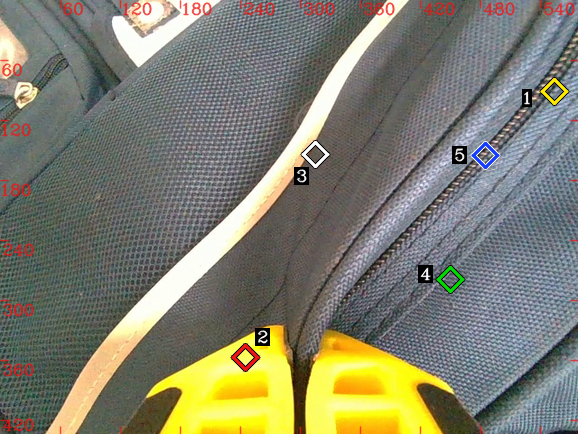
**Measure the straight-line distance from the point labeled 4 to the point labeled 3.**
5.5 cm.

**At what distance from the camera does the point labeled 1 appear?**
7.9 cm.

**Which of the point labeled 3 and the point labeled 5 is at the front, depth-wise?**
The point labeled 5.

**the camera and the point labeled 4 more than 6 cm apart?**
Yes.

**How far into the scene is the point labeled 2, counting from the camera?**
7.4 cm.

